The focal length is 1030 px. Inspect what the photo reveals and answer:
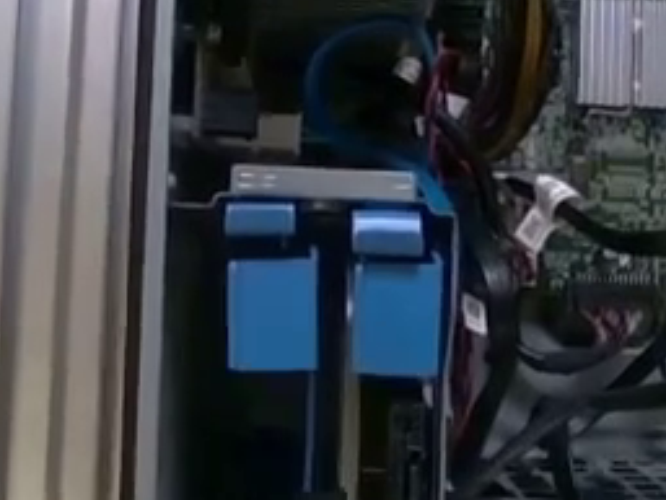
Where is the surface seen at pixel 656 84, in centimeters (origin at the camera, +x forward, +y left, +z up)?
(37.5, -12.1, 6.2)

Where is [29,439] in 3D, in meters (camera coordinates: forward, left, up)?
(0.398, 0.115, -0.072)

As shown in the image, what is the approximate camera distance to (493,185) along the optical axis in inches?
12.12

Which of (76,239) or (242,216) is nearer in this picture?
(242,216)

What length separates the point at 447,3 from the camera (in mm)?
375

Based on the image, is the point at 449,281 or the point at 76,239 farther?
the point at 76,239

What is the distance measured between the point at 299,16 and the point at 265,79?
27mm

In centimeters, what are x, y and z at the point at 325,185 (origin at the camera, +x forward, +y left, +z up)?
(24.3, 0.2, 1.5)

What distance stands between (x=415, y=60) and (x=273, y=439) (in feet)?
0.455

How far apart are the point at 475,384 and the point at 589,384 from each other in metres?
0.104

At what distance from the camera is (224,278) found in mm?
251

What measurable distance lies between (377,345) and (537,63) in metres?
0.117

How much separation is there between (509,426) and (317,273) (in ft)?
0.559

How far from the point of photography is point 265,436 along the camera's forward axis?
35.7 cm

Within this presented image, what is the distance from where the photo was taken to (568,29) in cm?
38.0

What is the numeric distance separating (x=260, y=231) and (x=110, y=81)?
18.6cm

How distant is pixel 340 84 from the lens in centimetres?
31.8

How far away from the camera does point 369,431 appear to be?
248 millimetres

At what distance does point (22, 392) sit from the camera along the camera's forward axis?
39.8 centimetres

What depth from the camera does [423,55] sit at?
30.0 cm
